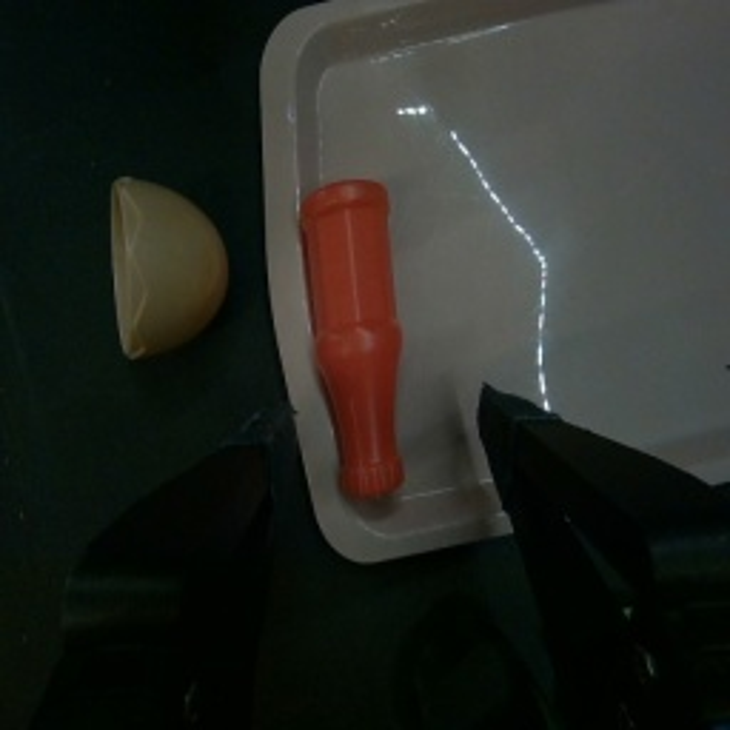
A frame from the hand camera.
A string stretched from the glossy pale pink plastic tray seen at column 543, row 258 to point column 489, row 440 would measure 2.5 inches.
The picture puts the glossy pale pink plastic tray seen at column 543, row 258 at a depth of 6.7 inches.
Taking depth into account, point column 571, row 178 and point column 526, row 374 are 2.4 inches apart.
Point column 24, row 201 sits 6.6 inches from the camera.
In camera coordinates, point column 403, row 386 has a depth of 6.6 inches.
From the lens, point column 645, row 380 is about 6.6 inches away.
